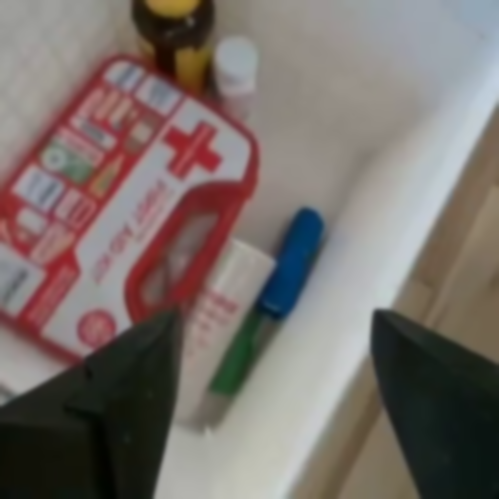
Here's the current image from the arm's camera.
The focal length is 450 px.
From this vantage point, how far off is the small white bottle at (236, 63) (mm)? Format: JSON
{"result_mm": 391}
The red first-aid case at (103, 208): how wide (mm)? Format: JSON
{"result_mm": 172}
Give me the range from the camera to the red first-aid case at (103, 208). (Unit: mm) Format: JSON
{"result_mm": 353}
